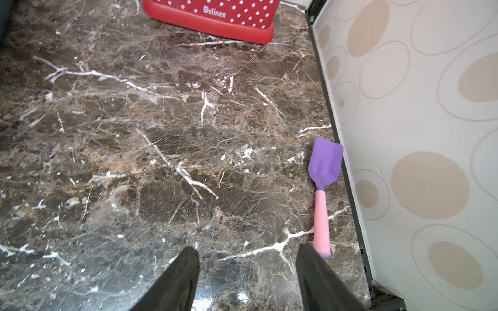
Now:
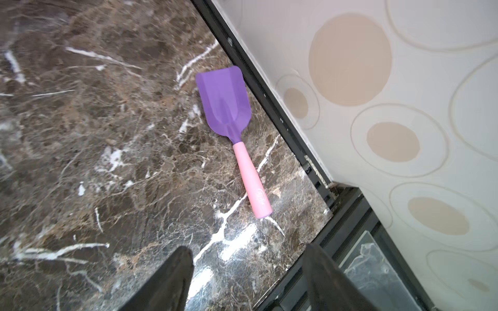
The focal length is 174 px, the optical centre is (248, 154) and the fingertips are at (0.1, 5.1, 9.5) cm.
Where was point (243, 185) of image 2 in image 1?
[312, 222]
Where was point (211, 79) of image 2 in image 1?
[322, 143]
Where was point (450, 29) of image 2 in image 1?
out of view
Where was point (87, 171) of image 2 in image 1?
[231, 149]
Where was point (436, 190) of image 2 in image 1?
out of view
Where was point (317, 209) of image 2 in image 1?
[360, 289]
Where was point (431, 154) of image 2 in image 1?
out of view
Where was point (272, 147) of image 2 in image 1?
[341, 211]
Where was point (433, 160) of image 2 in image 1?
out of view
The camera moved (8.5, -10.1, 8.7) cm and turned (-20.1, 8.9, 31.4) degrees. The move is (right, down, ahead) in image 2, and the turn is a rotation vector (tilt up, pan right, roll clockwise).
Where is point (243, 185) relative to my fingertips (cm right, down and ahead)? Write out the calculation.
Match in image 1: (312, 222)
Lens distortion: small
Without the rotation = (312, 222) rotated by (20.1, -8.9, -31.4) degrees = (290, 127)
Parallax in y = 127 - 185 = -58 px
Pixels from centre = 127 - 154 = -27 px
Depth = (focal length · move down - pixels from centre · move ahead) / parallax = (174 · (-10.1) - (-27) · 8.7) / (-58) = (-1757.4 - (-234.9)) / (-58) = -1522.5 / (-58) = 26.2 cm
Right of the camera ≈ -0.7 cm
Down from the camera ≈ 4.3 cm
Offset = (right, down, depth) - fingertips = (-0.7, 4.3, 26.2) - (0.1, 5.1, 9.5) = (-0.8, -0.8, 16.7) cm
If I closed now, would that point be between the fingertips? no
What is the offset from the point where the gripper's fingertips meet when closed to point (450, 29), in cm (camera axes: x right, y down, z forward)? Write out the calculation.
Match in image 1: out of view, so can't triangulate
Depth by eye ≈ 14.1 cm
Right of the camera ≈ 16.5 cm
Down from the camera ≈ -9.5 cm
Offset = (right, down, depth) - fingertips = (16.5, -9.5, 14.1) - (0.1, 5.1, 9.5) = (16.4, -14.6, 4.6) cm
If I closed now, would that point be between the fingertips? no
